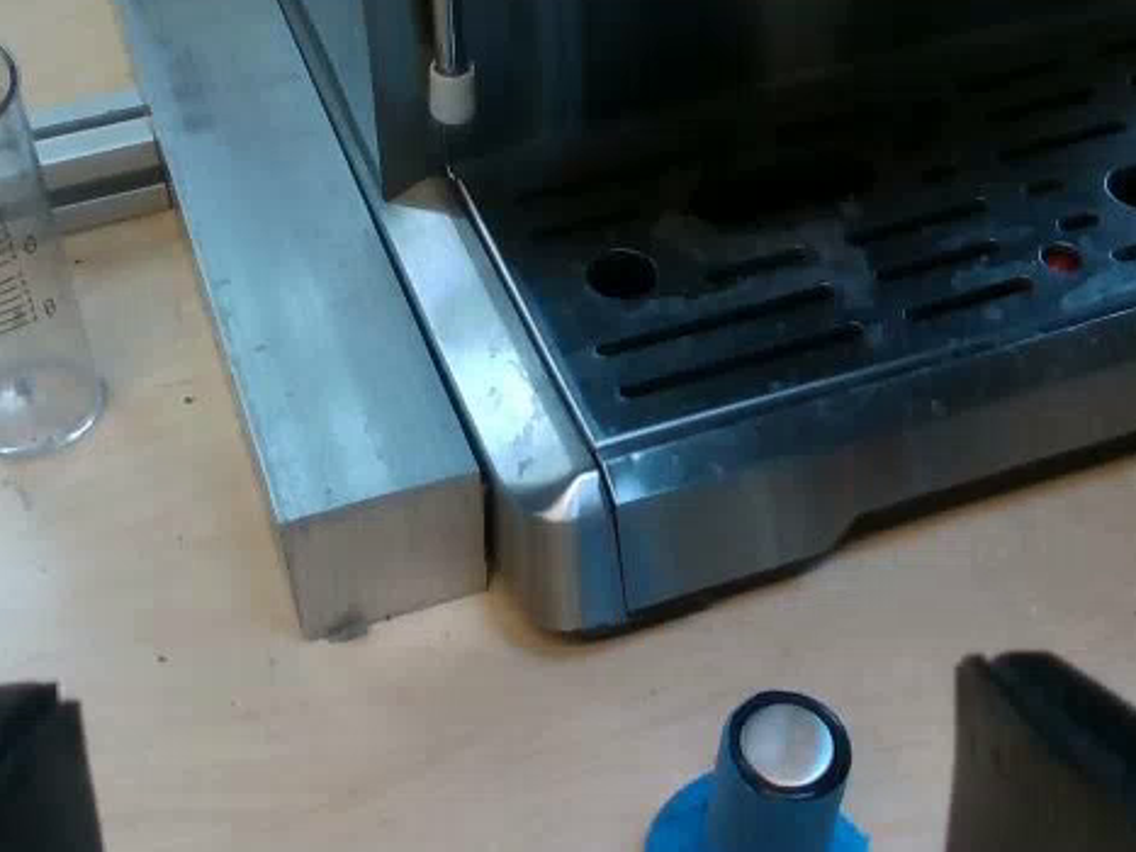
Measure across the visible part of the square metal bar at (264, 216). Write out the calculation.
Physical size ≈ 5.0 cm
Edge pixels: (190, 239), (358, 188)
Size in pixels = √((358 - 190)² + (239 - 188)²) = 176 px
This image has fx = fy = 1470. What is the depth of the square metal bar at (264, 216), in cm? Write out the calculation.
Depth = focal length · physical size / size in pixels = 1470 · 5.0 / 176 = 41.8 cm
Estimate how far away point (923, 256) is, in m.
0.395
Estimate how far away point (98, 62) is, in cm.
55.4
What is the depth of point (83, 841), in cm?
11.8
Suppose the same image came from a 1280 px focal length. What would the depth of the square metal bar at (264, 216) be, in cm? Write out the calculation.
Depth = focal length · physical size / size in pixels = 1280 · 5.0 / 176 = 36.4 cm
